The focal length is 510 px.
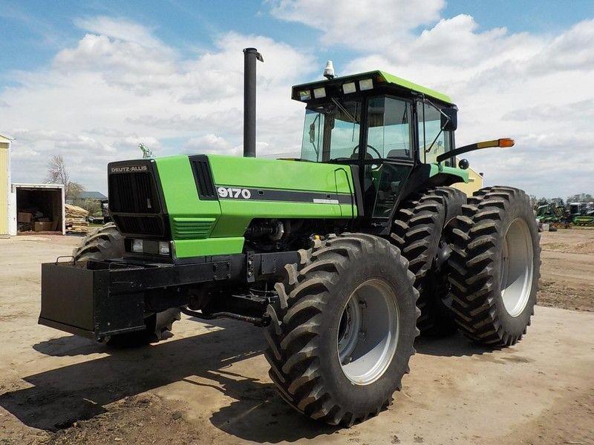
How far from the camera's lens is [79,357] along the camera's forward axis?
5.45m

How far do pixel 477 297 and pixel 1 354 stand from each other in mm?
5111

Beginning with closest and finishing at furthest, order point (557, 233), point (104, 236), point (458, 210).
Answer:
point (104, 236)
point (458, 210)
point (557, 233)

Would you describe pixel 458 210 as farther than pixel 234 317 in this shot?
Yes

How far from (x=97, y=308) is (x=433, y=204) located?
12.0 feet

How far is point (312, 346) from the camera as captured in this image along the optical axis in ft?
11.5

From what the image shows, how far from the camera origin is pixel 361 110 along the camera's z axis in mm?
5613

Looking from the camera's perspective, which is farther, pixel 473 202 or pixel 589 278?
pixel 589 278

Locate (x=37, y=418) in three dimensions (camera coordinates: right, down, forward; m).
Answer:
(-2.01, 1.52, 3.96)

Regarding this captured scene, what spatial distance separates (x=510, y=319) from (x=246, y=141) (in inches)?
140

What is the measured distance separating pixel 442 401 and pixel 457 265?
5.36ft

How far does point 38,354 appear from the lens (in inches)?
219

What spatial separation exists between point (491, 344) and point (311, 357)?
3.09 metres

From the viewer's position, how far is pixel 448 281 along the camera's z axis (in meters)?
5.80

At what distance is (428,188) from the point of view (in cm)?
627

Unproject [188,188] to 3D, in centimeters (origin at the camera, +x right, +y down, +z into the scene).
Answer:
(-83, -27, 395)

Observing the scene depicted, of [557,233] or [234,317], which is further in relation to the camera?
[557,233]

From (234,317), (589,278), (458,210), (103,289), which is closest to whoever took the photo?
(103,289)

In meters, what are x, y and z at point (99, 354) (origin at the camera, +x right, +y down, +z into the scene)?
(-2.14, 1.43, 5.58)

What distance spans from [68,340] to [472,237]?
4.80m

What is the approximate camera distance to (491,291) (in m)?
5.37

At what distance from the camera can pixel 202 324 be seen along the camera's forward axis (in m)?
6.98

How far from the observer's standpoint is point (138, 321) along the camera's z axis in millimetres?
3621
